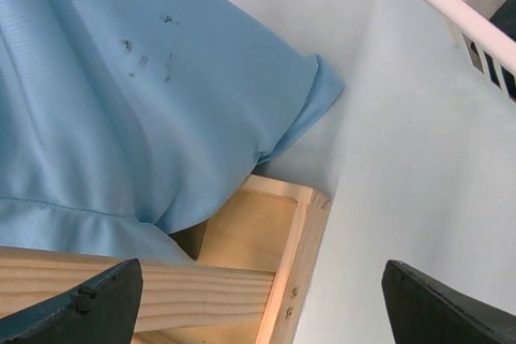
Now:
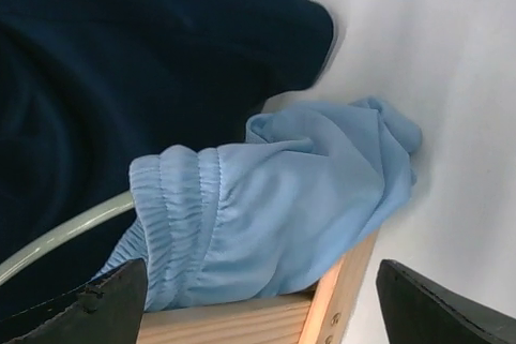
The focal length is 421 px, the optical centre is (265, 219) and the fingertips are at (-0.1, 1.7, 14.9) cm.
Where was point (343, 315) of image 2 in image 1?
[300, 290]
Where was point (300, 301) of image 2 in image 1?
[265, 274]
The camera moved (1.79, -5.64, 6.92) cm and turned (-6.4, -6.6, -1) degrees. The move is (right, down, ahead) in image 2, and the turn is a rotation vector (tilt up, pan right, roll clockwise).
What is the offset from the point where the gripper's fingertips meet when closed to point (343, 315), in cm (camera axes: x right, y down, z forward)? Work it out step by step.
Same point in image 1: (300, 290)
Lens distortion: small
Corrected for the turn = (300, 290) rotated by (6.4, 6.6, 1) degrees = (348, 244)
Shift in y = 244 - 315 = -71 px
Pixels from centre = 244 - 219 = 25 px
Depth = (focal length × move down - pixels from centre × move ahead) / shift = (421 × (-5.64) - 25 × 6.92) / (-71) = (-2374.44 - 173) / (-71) = -2547.44 / (-71) = 35.9 cm
Right of the camera = (x - centre x) × depth / focal length = (343 - 265) × 35.9 / 421 = 6.7 cm
Down from the camera = (y - centre y) × depth / focal length = (315 - 219) × 35.9 / 421 = 8.2 cm
From the fingertips = (right, down, depth) - fingertips = (6.7, 8.2, 35.9) - (-0.1, 1.7, 14.9) = (6.8, 6.5, 21.0) cm
Between the fingers? no
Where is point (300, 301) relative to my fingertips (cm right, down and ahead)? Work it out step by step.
Same point in image 1: (265, 274)
Lens distortion: small
Corrected for the turn = (265, 274) rotated by (6.4, 6.6, 1) degrees = (313, 227)
Shift in y = 227 - 301 = -74 px
Pixels from centre = 227 - 219 = 8 px
Depth = (focal length × move down - pixels from centre × move ahead) / shift = (421 × (-5.64) - 8 × 6.92) / (-74) = (-2374.44 - 55.36) / (-74) = -2429.8 / (-74) = 32.8 cm
Right of the camera = (x - centre x) × depth / focal length = (300 - 265) × 32.8 / 421 = 2.7 cm
Down from the camera = (y - centre y) × depth / focal length = (301 - 219) × 32.8 / 421 = 6.4 cm
From the fingertips = (right, down, depth) - fingertips = (2.7, 6.4, 32.8) - (-0.1, 1.7, 14.9) = (2.8, 4.7, 17.9) cm
Between the fingers? no
